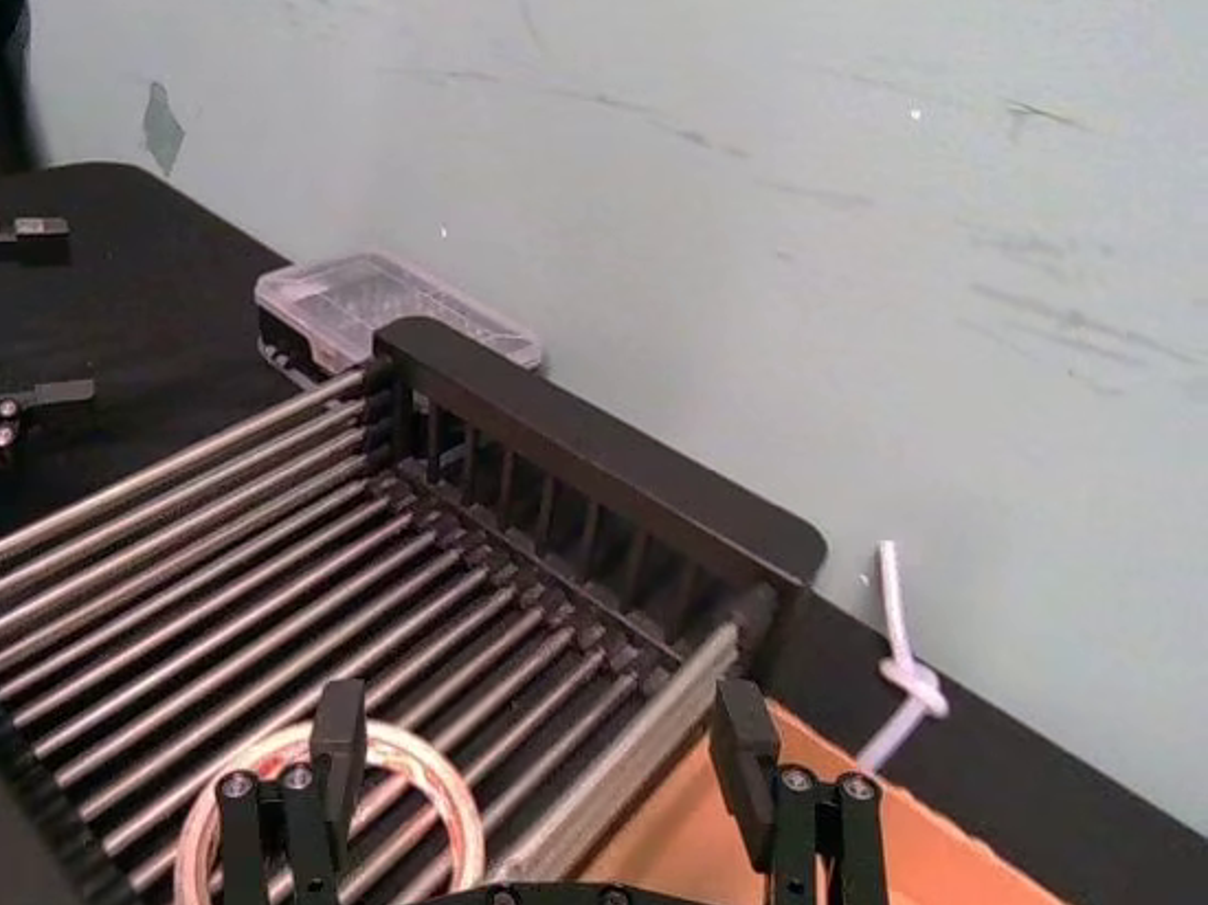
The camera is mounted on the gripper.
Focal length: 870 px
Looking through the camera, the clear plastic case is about 47.5cm away.
